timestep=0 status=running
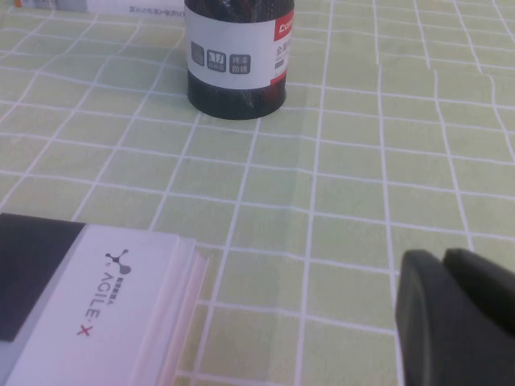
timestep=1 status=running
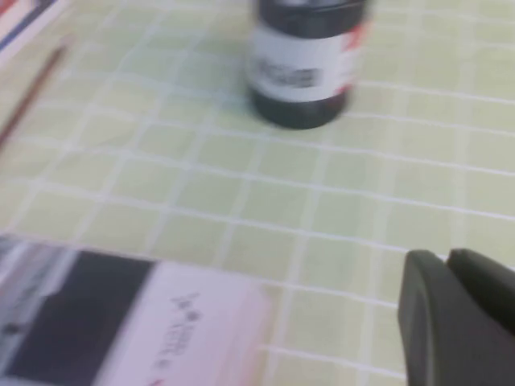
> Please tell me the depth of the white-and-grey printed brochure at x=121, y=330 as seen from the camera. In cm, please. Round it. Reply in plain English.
Close to 26 centimetres.
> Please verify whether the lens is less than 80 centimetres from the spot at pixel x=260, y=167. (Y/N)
Y
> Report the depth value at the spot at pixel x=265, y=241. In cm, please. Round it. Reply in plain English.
Approximately 31 centimetres.
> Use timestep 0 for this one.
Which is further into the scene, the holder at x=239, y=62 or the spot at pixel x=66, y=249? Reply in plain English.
The holder at x=239, y=62, it's more distant.
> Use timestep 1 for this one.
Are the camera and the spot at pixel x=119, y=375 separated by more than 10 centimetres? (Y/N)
Y
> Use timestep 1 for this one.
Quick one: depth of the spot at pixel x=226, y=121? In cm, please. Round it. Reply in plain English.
Close to 38 centimetres.
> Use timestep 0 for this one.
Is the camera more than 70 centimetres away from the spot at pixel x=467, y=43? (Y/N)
N
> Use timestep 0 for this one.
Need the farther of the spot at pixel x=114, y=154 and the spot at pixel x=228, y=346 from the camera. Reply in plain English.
The spot at pixel x=114, y=154, it's more distant.
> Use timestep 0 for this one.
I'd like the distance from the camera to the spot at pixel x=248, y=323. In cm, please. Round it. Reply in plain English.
Looks like 25 centimetres.
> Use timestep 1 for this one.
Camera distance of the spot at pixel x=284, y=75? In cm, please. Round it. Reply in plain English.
Somewhere near 34 centimetres.
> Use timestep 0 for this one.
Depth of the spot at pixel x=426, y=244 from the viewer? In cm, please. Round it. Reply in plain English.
About 29 centimetres from the camera.
